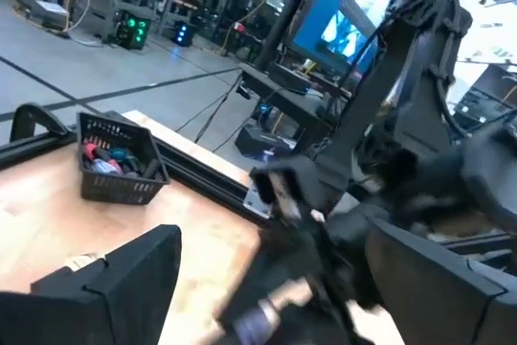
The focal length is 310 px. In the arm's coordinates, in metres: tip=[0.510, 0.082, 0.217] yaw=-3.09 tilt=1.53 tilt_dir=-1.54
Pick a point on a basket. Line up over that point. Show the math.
Basket: pixel (132, 187)
Going straight down, the gripper lands: below the picture
Offset right in the picture: about -0.094 m
Offset up in the picture: about 0.269 m
Picture right, in the arm's axes = (cos(yaw), sin(yaw)) = (cos(-3.09), sin(-3.09)) = (-0.999, -0.052)
Picture up, in the arm's axes = (-sin(yaw), cos(yaw)) = (0.052, -0.999)
Move = offset right * picture right + offset up * picture up = -0.094 * (-0.999, -0.052) + 0.269 * (0.052, -0.999) = (0.108, -0.264) m
Target = tip + move = (0.510, 0.082) + (0.108, -0.264) = (0.618, -0.182) m
Distance to move = sqrt(0.108^2 + (-0.264)^2) = 0.285 m
Already lined up (within 0.02 m)? 0.285 >= 0.02, so no
